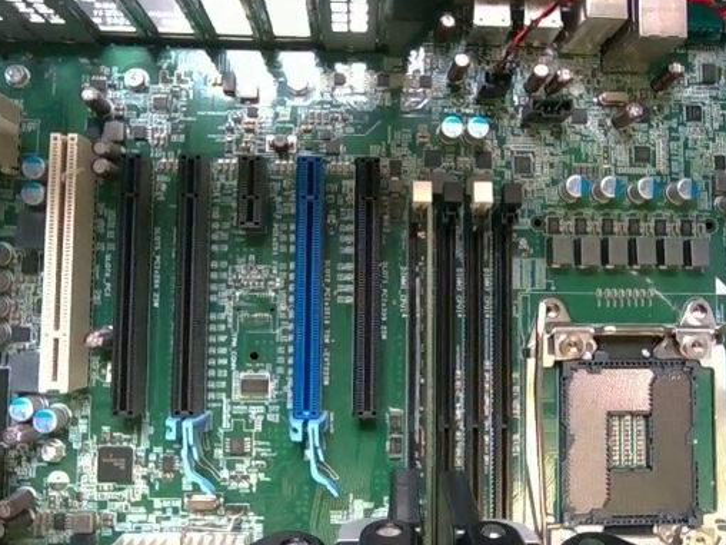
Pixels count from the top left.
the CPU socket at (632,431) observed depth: 0.201 m.
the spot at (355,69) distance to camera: 0.211 m.
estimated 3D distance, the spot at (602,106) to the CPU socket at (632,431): 0.122 m.
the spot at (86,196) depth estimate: 0.197 m.
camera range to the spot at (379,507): 0.199 m.
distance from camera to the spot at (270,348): 0.203 m.
